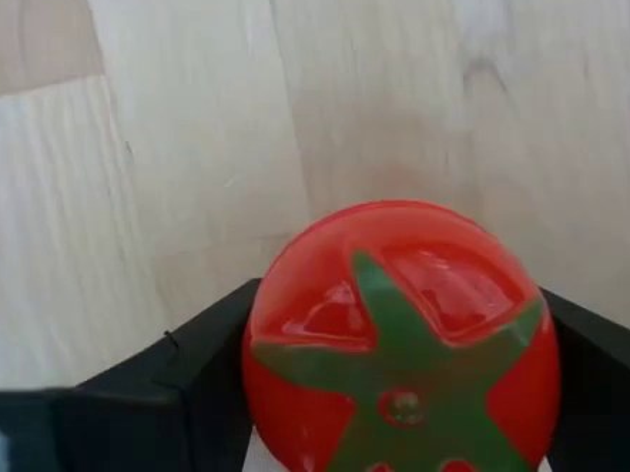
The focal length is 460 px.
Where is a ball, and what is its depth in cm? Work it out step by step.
Pixel: (308, 385)
Opposite edges: (244, 336), (555, 336)
Apparent span = 555 - 244 = 311 px
True span ≈ 5.0 cm
Depth = focal length * true span / apparent span = 460 * 5.0 / 311 = 7.4 cm
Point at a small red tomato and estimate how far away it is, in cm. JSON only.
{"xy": [402, 337], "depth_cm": 6.7}
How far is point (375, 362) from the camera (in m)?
0.067
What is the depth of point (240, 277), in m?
0.131
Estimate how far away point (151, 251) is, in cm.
12.9
